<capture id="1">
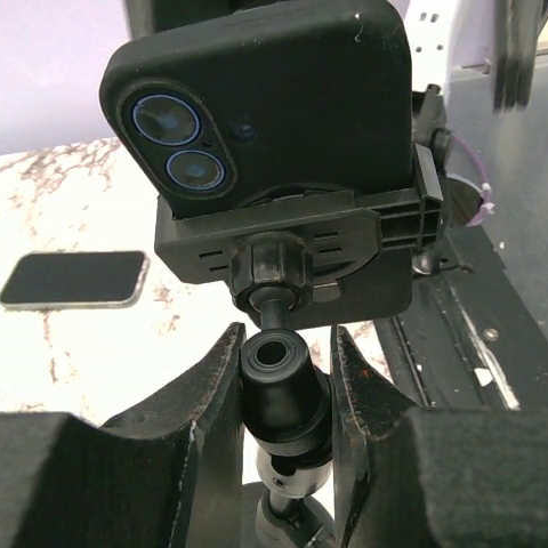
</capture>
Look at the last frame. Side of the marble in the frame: left.
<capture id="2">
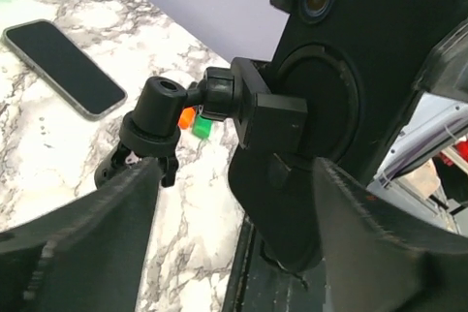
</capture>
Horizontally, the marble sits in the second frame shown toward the left.
